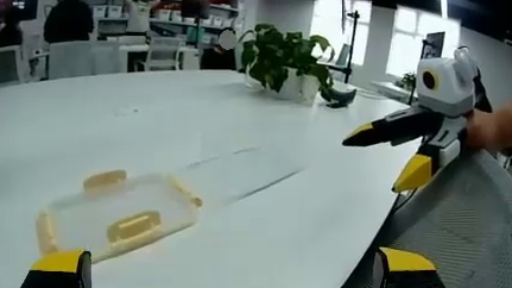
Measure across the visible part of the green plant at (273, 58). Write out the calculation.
Real span ≈ 33.8 cm
Endpoints: (242, 51), (328, 70)
Span in the image = √((328 − 242)² + (70 − 51)²) = 88 px
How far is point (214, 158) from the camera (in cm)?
43.9
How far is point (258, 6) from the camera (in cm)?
661.5
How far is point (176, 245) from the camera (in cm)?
24.1
